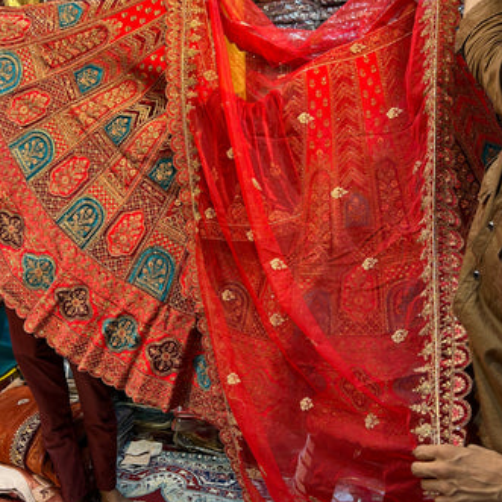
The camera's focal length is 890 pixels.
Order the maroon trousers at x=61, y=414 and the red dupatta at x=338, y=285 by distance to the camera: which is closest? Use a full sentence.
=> Looking at the maroon trousers at x=61, y=414 and the red dupatta at x=338, y=285, what sits nearer the lens is the red dupatta.
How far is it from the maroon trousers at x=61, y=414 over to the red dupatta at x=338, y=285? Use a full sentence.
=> The Euclidean distance from the maroon trousers at x=61, y=414 to the red dupatta at x=338, y=285 measures 1.0 m.
